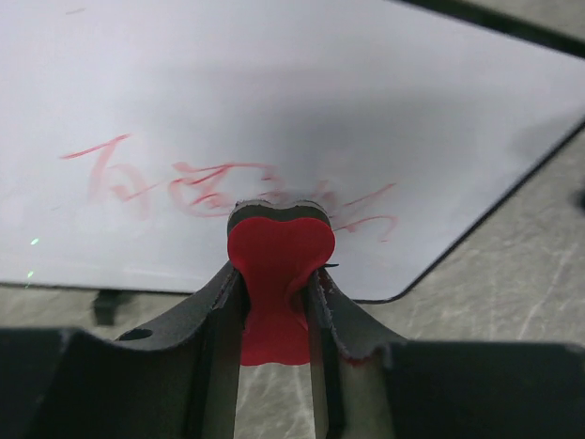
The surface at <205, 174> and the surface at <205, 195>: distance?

0.014 meters

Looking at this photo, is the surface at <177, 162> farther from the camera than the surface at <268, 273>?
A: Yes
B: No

A

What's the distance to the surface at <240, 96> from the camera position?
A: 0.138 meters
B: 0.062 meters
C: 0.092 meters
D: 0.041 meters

A

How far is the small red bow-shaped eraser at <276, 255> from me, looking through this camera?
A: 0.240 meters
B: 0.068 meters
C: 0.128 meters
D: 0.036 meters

C

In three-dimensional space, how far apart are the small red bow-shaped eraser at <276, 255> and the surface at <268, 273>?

0.007 meters

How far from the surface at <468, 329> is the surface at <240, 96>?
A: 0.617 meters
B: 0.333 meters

B

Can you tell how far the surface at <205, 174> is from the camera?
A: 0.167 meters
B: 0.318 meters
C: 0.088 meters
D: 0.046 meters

A

